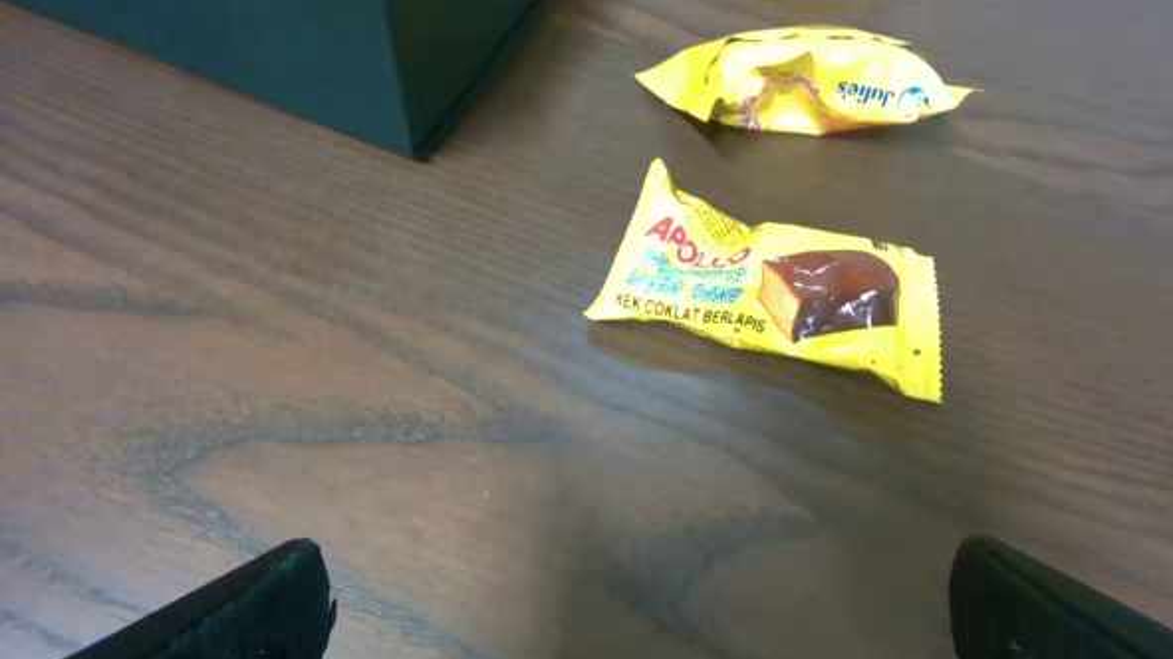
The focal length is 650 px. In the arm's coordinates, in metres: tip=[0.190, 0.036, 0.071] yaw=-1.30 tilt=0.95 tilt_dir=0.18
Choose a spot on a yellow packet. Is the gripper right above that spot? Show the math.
Yellow packet: pixel (808, 294)
Going straight down, the gripper lands at: (586, 642)
Gap right in the image ~ 0.061 m
Gap up in the image ~ 0.095 m
Image right, in the arm's axes = (cos(yaw), sin(yaw)) = (cos(-1.30), sin(-1.30)) = (0.267, -0.964)
Image up, in the arm's axes = (-sin(yaw), cos(yaw)) = (0.964, 0.267)
Move = gap right * image right + gap up * image up = 0.061 * (0.267, -0.964) + 0.095 * (0.964, 0.267) = (0.108, -0.033) m
Goal = tip + move = (0.190, 0.036) + (0.108, -0.033) = (0.298, 0.003) m
Length of the move = sqrt(0.108**2 + (-0.033)**2) = 0.113 m
Lined up (within 0.02 m)? 0.113 >= 0.02, so no
